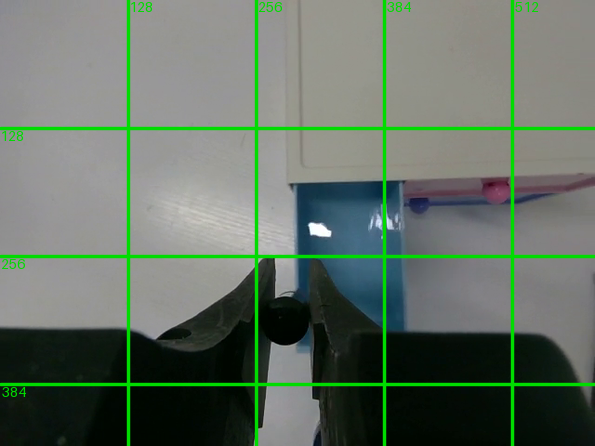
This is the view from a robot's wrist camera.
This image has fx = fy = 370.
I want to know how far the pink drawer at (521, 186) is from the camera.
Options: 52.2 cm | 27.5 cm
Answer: 27.5 cm
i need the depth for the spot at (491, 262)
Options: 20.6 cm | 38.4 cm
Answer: 38.4 cm
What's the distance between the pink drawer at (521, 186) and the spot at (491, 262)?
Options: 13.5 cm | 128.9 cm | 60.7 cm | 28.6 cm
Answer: 13.5 cm
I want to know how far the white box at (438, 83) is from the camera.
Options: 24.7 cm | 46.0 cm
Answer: 24.7 cm
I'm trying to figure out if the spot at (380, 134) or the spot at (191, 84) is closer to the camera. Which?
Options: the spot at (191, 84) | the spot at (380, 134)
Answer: the spot at (380, 134)
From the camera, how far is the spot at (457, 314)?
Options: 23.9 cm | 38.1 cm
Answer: 38.1 cm
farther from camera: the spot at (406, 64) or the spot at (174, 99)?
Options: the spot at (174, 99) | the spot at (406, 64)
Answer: the spot at (174, 99)
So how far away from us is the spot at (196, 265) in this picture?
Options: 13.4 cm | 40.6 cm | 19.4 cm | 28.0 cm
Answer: 40.6 cm
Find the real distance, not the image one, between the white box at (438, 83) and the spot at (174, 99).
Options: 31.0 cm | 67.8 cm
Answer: 31.0 cm
